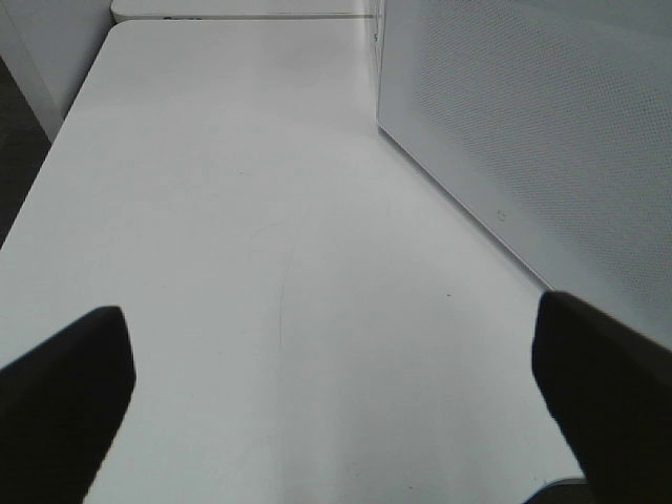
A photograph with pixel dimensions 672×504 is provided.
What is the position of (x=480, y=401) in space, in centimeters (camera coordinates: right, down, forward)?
(10.4, 12.2, 37.0)

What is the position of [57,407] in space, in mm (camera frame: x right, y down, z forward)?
(-48, 31, 91)

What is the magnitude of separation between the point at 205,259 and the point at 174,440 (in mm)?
151

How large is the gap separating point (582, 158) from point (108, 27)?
0.63 metres

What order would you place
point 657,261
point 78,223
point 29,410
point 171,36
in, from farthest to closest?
1. point 171,36
2. point 78,223
3. point 657,261
4. point 29,410

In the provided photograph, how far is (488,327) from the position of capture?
1.337ft

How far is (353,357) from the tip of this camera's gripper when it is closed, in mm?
279

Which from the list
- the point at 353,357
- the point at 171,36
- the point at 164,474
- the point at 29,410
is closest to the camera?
the point at 29,410

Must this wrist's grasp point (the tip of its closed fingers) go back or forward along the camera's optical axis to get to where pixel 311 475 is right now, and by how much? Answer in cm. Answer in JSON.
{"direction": "forward", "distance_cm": 21.8}

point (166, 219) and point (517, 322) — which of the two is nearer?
point (517, 322)

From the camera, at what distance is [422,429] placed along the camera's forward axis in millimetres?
357

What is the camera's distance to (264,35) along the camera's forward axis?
2.221 feet

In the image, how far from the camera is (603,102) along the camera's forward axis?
0.30m

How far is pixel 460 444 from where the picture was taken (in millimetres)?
351

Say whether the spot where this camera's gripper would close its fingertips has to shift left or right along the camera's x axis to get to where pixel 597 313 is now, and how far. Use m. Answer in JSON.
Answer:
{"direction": "right", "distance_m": 0.054}

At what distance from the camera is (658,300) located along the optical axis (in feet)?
1.06

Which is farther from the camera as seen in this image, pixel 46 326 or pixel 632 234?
pixel 46 326

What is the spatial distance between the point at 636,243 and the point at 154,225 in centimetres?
38.2

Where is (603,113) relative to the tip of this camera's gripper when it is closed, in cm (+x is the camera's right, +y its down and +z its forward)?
(15.8, -9.9, 18.7)

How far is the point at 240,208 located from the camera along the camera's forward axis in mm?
487

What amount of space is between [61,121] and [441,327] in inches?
18.27

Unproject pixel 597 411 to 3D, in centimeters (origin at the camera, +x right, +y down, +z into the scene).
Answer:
(5.0, 3.4, 9.9)

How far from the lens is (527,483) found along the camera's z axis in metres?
0.34

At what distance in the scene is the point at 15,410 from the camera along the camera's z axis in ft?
0.26

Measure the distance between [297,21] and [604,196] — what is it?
50.1 cm

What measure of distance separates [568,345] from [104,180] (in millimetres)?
492

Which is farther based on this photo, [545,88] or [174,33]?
[174,33]
